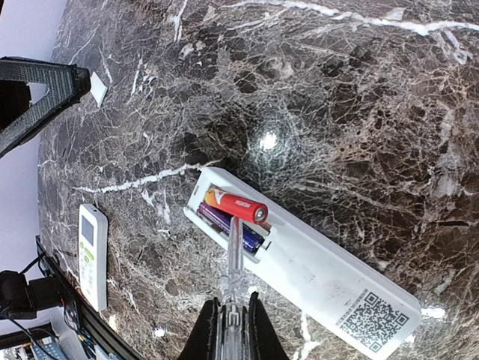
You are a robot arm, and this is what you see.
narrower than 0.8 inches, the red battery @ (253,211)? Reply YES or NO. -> YES
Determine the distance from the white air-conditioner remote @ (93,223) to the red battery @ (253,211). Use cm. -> It's about 21.8 centimetres.
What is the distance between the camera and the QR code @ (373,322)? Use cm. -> That's 9.6 centimetres.
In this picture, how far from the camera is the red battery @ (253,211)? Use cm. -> It's about 11.8 centimetres away.
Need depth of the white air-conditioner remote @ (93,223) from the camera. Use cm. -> 25.6 centimetres or so.
